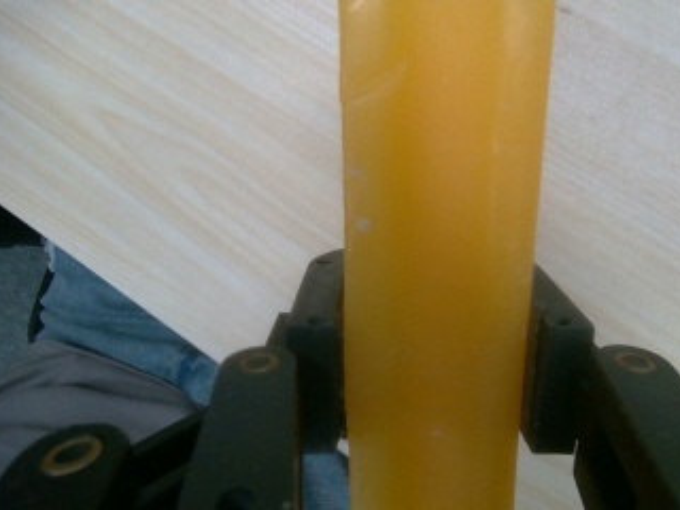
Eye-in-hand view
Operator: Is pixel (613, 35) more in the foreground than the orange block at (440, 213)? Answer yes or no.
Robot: no
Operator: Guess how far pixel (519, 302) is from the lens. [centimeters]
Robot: Somewhere near 7.4 centimeters.
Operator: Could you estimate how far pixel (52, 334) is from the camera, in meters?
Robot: About 0.390 meters.
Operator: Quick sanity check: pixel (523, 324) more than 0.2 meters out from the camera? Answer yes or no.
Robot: no
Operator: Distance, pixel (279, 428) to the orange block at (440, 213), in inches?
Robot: It's about 1.5 inches.
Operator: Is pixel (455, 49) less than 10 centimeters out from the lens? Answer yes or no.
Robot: yes
